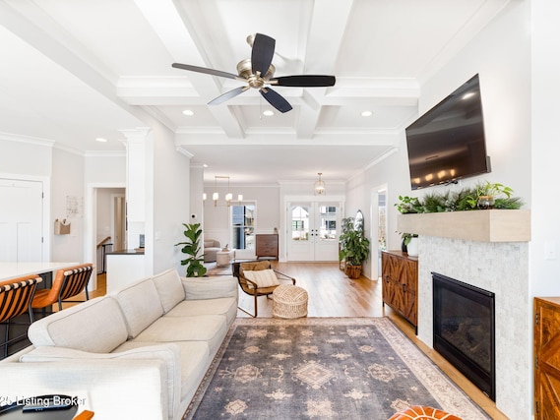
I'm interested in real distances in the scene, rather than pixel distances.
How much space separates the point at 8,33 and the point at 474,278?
374 centimetres

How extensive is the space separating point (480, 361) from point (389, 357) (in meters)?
0.82

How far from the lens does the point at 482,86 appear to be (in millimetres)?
2366

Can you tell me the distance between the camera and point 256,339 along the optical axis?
342 centimetres

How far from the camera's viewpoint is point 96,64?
9.73ft

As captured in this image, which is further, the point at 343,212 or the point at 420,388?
the point at 343,212

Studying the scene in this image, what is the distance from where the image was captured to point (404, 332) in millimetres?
3588

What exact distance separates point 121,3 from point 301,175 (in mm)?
6645

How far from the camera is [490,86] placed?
2.26 meters

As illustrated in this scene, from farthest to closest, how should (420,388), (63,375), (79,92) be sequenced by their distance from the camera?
(79,92) → (420,388) → (63,375)

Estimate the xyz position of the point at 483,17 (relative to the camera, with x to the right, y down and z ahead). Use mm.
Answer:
(1483, -1402, 2213)

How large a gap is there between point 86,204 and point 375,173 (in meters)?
5.55

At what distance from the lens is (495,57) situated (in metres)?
2.20

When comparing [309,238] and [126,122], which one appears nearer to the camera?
[126,122]

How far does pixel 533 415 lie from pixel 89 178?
6.73 m

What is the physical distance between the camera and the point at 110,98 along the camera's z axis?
325cm

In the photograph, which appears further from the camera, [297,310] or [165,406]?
[297,310]

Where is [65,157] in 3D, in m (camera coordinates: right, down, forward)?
(-3.67, -0.89, 5.49)

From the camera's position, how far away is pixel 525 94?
192 cm

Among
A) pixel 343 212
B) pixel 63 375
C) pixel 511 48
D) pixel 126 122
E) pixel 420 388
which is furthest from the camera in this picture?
pixel 343 212

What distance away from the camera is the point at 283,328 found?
3757mm

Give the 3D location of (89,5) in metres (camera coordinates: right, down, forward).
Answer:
(-1.29, -1.39, 2.17)

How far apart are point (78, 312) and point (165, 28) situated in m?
2.00
